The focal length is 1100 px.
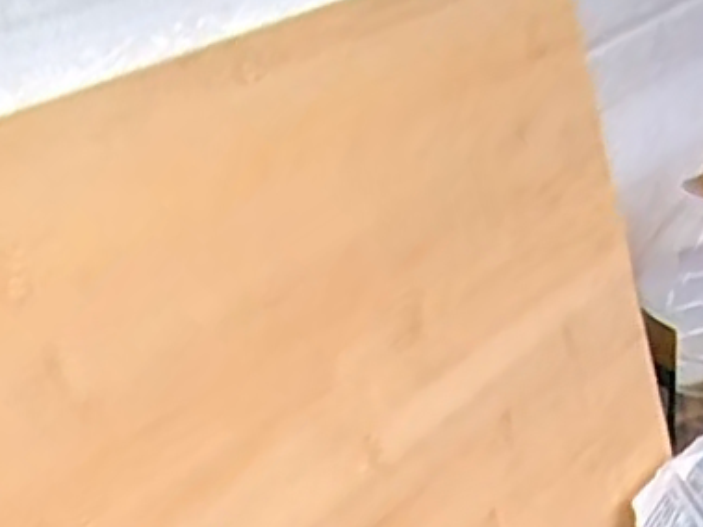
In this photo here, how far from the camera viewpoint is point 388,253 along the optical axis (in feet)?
2.013

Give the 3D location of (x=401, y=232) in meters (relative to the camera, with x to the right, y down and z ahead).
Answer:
(0.029, -0.017, 0.620)

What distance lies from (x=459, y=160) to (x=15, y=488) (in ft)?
1.031

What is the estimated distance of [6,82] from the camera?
48.8 cm

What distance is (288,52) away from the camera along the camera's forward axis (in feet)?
1.862

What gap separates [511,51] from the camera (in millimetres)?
686

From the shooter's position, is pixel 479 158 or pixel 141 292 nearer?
pixel 141 292

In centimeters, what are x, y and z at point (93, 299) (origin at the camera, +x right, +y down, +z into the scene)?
(-10.8, 1.7, 49.4)

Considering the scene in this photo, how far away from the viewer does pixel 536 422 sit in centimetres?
69.4

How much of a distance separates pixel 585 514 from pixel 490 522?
0.104 meters

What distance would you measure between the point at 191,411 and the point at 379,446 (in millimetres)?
122

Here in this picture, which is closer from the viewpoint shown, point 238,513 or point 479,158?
point 238,513

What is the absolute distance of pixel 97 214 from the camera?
498 millimetres

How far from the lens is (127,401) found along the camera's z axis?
19.75 inches

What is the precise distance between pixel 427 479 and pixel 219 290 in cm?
17.6

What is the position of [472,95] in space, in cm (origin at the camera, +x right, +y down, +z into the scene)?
(7.3, -10.0, 66.5)

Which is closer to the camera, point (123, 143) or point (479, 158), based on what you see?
point (123, 143)

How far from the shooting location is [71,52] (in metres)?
0.509

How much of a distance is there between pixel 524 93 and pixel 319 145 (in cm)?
17.7

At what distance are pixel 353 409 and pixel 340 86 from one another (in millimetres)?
170

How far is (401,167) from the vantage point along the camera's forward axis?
0.622m
